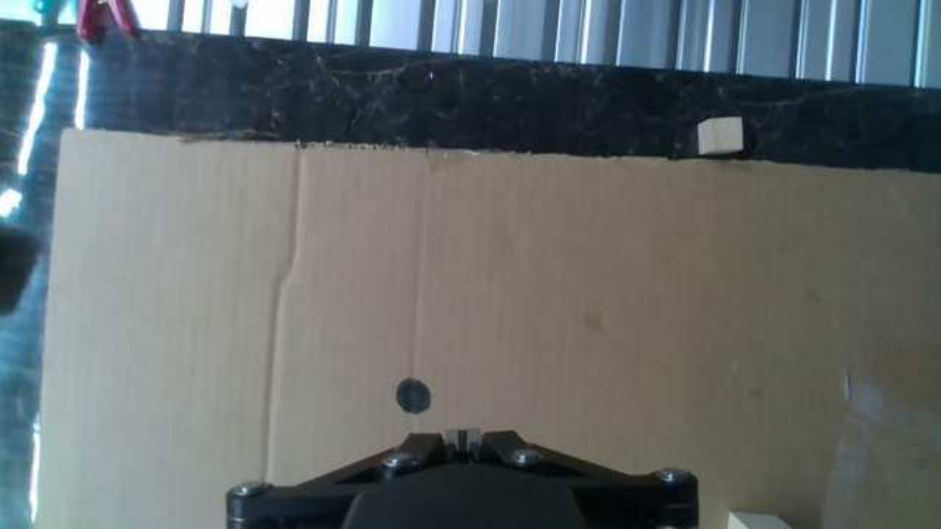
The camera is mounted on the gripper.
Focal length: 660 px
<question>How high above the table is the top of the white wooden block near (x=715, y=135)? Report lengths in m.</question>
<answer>0.021 m</answer>
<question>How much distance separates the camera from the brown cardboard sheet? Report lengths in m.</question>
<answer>0.413 m</answer>
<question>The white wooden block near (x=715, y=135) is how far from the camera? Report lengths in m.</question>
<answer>0.409 m</answer>
